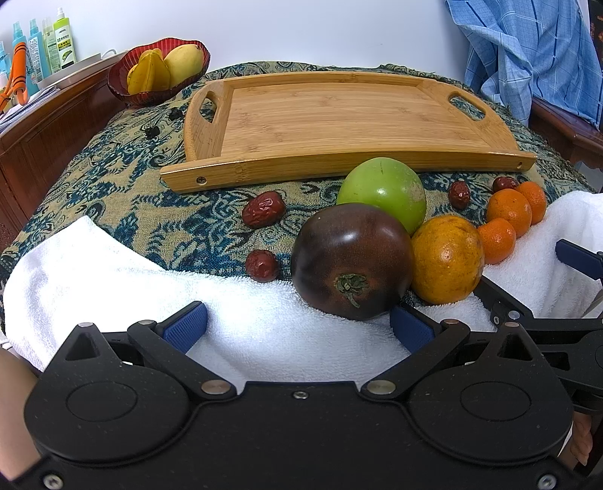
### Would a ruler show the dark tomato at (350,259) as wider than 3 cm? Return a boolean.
true

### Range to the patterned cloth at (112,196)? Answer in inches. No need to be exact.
around 9 in

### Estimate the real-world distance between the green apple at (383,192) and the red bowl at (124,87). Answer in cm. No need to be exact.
around 55 cm

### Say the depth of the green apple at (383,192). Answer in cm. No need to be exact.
around 15 cm

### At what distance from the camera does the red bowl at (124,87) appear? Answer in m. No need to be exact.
around 0.42 m

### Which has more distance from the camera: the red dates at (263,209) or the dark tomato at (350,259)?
the red dates

